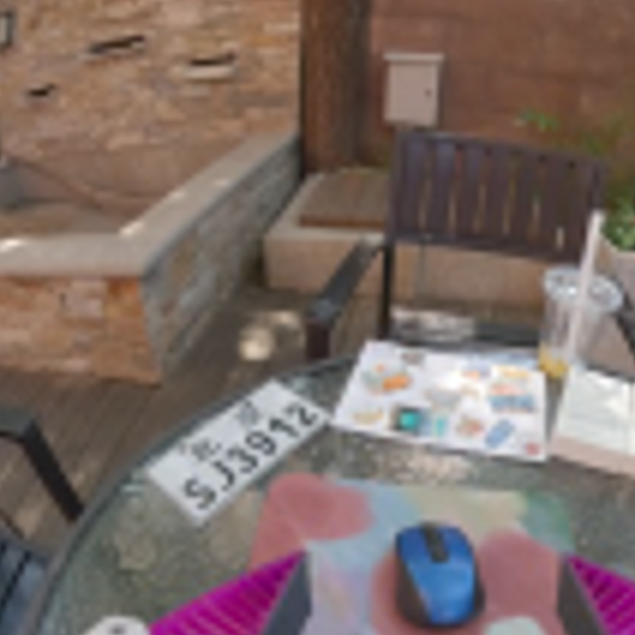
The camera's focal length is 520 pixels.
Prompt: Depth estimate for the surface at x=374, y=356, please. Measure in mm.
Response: Around 593 mm.

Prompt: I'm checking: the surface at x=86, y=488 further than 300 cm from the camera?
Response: No

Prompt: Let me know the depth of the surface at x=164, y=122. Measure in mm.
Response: The depth is 3190 mm.

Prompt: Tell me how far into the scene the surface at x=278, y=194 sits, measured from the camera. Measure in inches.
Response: About 111.4 in.

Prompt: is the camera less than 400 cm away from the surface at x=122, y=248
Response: Yes

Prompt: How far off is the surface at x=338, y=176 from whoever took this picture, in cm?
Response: Roughly 288.8 cm from the viewpoint.

